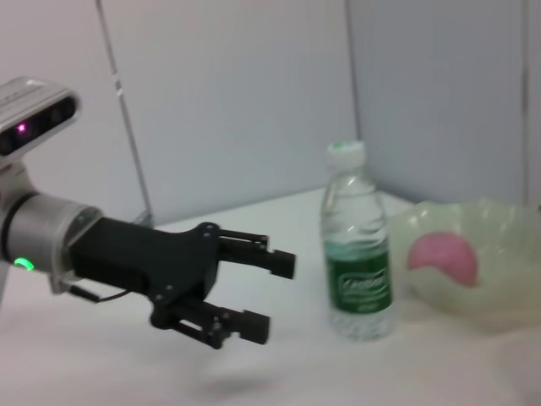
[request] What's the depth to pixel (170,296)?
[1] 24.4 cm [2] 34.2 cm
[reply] 2
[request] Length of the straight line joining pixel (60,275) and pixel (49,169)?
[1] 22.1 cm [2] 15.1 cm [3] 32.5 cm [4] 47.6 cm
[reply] 4
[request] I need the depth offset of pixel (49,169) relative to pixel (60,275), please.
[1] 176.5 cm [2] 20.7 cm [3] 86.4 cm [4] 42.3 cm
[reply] 4
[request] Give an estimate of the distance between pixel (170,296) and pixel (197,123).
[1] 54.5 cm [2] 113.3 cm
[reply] 1
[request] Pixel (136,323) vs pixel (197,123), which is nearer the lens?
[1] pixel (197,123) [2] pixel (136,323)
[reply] 2
